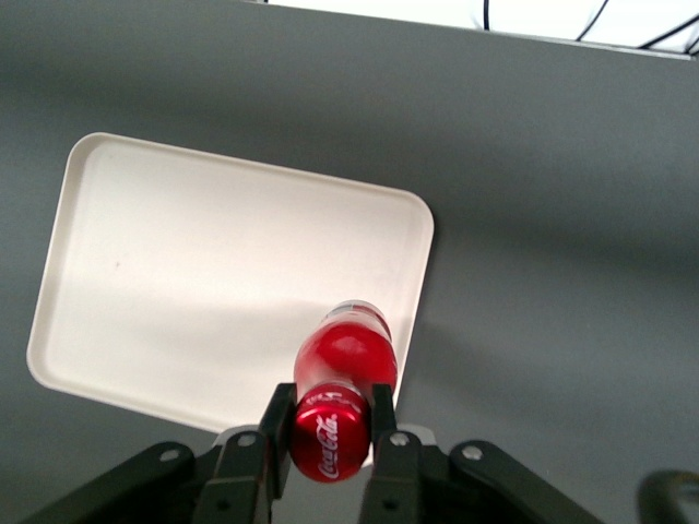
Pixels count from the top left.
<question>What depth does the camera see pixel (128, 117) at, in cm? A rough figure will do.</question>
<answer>Maybe 43cm.</answer>
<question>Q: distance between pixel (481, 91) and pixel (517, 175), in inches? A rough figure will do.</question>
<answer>Somewhere around 3in.</answer>
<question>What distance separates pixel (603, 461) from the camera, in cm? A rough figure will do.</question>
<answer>39cm, roughly.</answer>
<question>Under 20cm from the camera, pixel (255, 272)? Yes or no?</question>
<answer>no</answer>
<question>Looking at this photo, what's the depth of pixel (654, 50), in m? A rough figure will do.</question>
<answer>Estimated at 0.39m.</answer>
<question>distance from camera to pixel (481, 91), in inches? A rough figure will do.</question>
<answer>About 16in from the camera.</answer>
